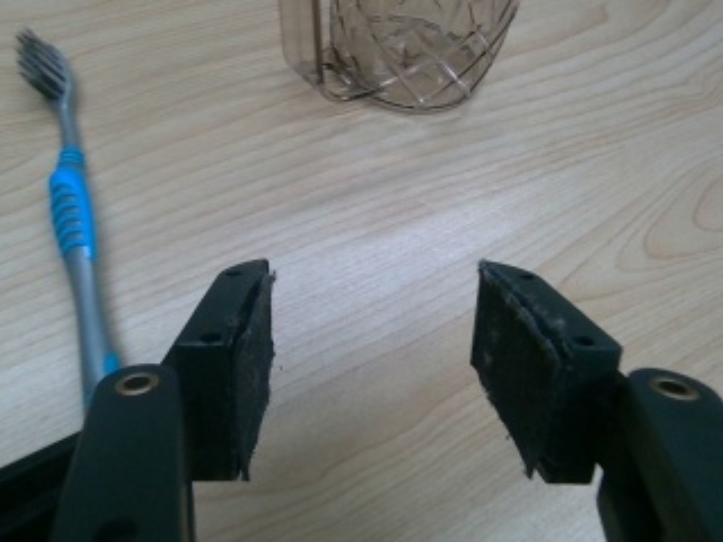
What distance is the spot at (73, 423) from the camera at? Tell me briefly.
About 12.5 cm.
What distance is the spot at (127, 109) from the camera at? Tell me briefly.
About 18.4 cm.
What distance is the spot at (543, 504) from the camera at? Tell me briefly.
About 13.6 cm.
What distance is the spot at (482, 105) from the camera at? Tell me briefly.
About 21.7 cm.
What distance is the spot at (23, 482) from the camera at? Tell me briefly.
About 5.8 cm.
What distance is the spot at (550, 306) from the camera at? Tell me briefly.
About 8.5 cm.
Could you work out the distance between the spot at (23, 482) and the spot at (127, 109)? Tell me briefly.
Roughly 16.2 cm in a straight line.
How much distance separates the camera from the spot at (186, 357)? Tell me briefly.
Around 7.1 cm.
